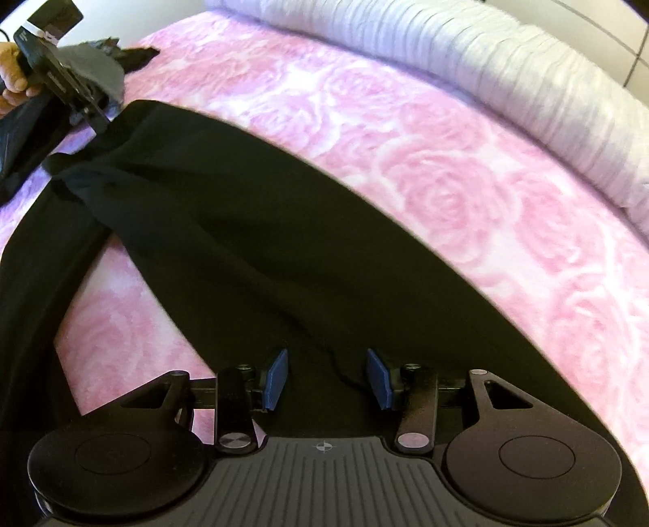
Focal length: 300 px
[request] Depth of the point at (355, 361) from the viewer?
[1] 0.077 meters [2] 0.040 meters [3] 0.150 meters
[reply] [3] 0.150 meters
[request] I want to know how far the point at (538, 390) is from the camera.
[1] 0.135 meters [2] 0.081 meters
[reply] [1] 0.135 meters
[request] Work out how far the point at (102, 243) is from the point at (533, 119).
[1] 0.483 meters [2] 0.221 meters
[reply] [1] 0.483 meters
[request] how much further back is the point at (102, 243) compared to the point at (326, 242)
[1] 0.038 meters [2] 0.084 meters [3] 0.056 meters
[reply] [1] 0.038 meters
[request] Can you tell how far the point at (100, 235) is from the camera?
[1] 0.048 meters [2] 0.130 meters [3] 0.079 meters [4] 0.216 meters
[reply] [4] 0.216 meters
